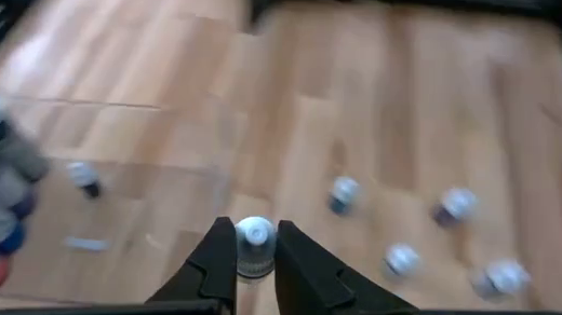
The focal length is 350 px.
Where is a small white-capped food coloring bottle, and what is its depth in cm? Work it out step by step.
Position in the image: (253, 246)
Edge pixels: (256, 216), (256, 278)
Size in the image = 278 - 216 = 62 px
Physical size ≈ 1.8 cm
Distance from the camera = focal length · physical size / size in the image = 350 · 1.8 / 62 = 10.2 cm
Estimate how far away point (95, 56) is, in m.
0.459
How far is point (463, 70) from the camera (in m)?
0.427
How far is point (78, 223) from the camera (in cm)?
34.2
